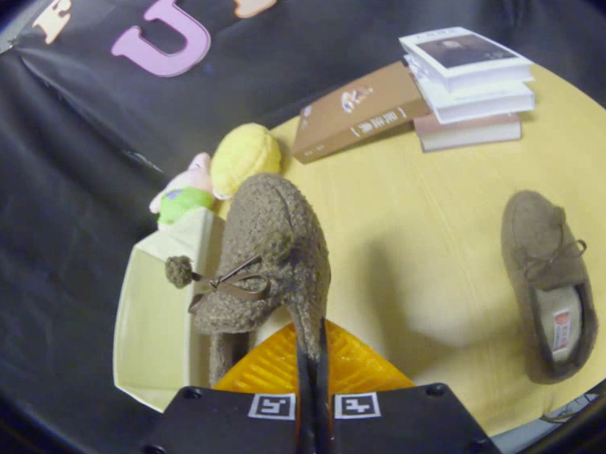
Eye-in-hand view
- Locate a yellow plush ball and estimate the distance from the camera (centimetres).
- 246,155, 47.2cm
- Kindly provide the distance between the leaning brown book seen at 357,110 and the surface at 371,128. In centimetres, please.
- 5.1cm
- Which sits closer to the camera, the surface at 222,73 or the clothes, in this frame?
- no clothes in view
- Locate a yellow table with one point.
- 421,244
